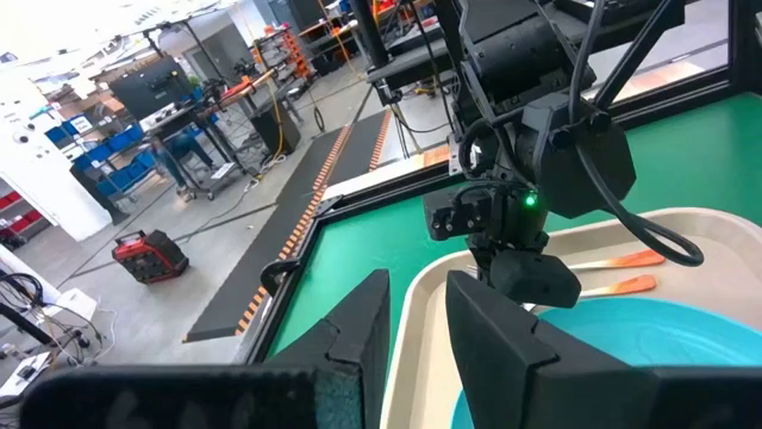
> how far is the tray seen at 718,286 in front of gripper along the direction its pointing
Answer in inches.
The tray seen at 718,286 is 9.4in ahead.
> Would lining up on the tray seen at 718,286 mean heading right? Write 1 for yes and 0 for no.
1
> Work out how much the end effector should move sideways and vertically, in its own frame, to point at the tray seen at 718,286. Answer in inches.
It's 12.6in right and 5.4in down in the gripper's frame.
